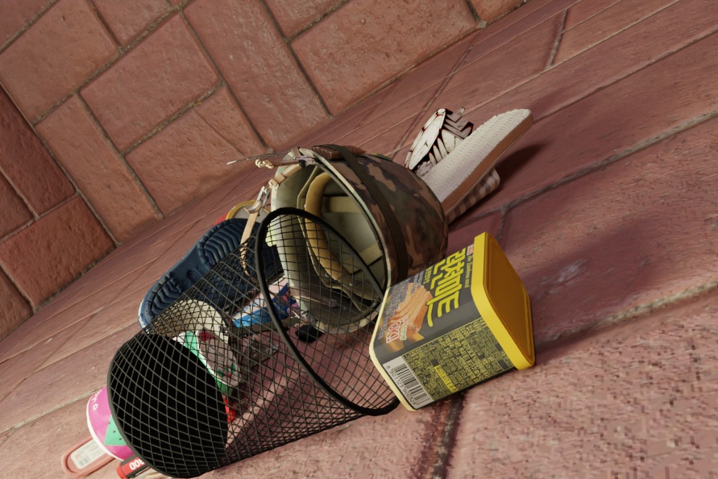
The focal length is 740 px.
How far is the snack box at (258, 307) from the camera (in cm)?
104.6
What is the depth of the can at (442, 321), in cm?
58.8
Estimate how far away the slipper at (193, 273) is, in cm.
104.5
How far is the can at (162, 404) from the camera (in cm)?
82.2
